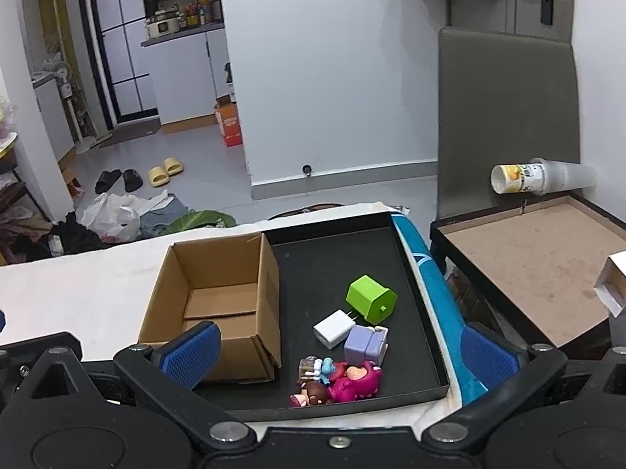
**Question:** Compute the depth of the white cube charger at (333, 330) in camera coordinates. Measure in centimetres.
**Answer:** 49.3

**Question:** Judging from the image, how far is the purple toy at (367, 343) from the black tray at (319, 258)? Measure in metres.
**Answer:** 0.231

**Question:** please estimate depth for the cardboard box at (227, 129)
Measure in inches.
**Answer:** 86.1

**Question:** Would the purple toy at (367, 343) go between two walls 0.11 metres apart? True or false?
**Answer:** True

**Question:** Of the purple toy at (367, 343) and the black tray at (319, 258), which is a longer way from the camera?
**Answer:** black tray

